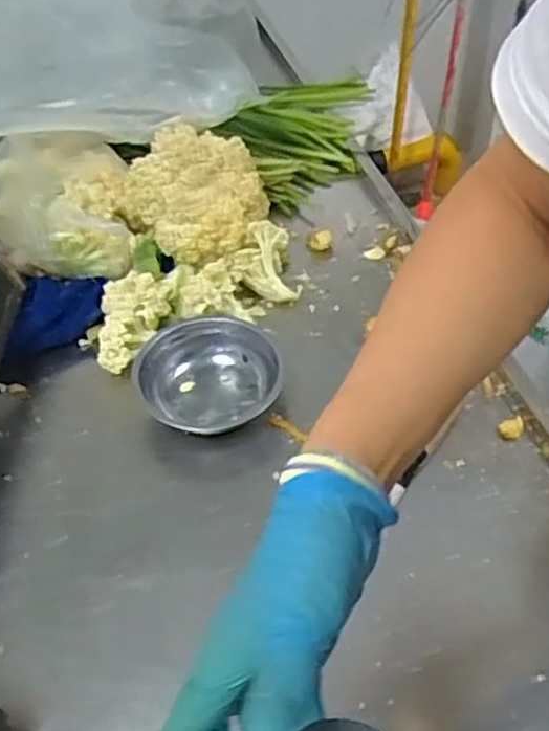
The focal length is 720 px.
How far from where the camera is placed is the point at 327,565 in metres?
0.30

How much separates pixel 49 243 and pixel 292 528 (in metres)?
0.57

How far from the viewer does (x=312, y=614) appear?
0.29 meters

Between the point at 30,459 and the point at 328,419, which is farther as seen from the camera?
the point at 30,459

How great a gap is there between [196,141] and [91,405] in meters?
0.32

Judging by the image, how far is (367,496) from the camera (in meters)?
0.33

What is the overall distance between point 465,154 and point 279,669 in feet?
7.22

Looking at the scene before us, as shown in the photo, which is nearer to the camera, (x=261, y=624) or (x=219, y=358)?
(x=261, y=624)

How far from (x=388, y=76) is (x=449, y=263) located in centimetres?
163.7

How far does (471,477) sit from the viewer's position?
2.124 ft

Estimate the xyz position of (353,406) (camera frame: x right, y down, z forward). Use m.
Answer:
(0.039, 0.021, 0.352)

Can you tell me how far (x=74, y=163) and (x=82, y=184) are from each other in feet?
0.22

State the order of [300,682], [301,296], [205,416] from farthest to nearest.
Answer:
[301,296]
[205,416]
[300,682]

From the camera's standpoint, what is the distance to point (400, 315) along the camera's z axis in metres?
0.38

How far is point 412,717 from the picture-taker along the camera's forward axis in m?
0.51

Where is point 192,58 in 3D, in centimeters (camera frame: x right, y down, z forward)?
(-9.4, -34.9, 85.9)

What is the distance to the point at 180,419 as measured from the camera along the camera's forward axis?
72.0 centimetres

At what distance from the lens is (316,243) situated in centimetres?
87.9

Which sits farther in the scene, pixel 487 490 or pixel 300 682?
pixel 487 490

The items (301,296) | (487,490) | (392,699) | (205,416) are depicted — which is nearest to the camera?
(392,699)

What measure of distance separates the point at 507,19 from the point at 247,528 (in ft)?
5.18

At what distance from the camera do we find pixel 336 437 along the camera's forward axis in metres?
0.34

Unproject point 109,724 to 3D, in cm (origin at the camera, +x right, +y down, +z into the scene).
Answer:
(-12.5, 27.1, 52.3)
